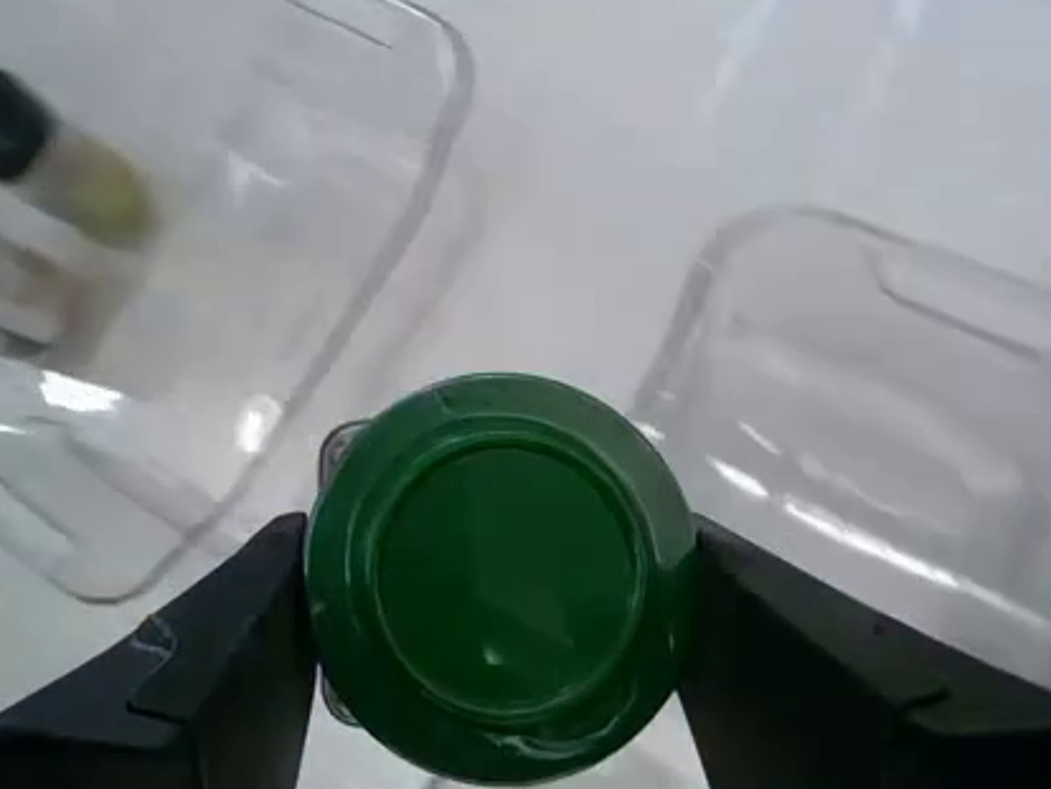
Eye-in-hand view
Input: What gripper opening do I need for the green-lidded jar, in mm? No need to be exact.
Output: Just about 41 mm.
